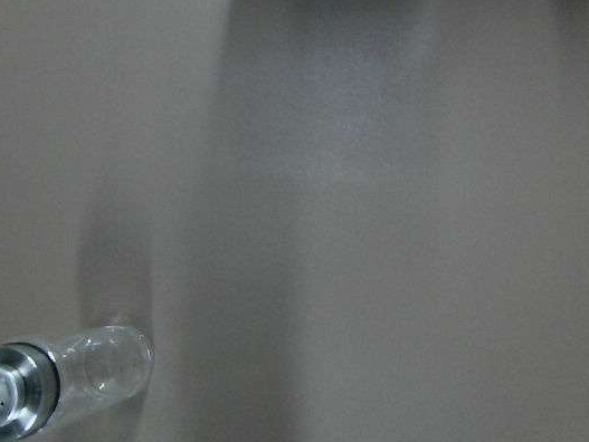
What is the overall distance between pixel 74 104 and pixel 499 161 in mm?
389

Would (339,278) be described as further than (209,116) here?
No

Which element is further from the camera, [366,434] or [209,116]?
[209,116]

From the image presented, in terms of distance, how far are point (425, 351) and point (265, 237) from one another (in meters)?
0.164

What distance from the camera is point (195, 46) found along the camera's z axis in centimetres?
48.3

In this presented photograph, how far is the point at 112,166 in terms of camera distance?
1.537ft

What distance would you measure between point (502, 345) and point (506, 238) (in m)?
0.089

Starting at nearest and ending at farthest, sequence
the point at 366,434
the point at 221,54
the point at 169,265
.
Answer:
the point at 366,434
the point at 169,265
the point at 221,54

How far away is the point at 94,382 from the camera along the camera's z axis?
1.168 feet

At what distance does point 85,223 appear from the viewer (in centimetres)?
46.1

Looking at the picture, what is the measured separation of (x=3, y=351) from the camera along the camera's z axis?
11.59 inches

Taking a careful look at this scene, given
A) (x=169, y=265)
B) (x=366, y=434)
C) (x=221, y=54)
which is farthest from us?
(x=221, y=54)

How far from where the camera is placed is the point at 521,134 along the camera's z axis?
0.451m

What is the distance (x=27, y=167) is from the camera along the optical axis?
1.553ft

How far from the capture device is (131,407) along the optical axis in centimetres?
43.3

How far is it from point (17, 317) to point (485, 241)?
408 millimetres

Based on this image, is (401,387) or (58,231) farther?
(58,231)

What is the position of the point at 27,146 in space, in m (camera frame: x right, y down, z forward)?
(-0.246, -0.069, 0.477)

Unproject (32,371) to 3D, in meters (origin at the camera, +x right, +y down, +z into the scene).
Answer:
(-0.147, 0.084, 0.293)

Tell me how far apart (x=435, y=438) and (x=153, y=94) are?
38.4cm

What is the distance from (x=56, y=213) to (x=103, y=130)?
0.284 ft

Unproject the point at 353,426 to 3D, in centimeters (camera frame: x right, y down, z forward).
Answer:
(4.8, 16.7, 42.1)

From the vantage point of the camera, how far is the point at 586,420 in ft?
1.349
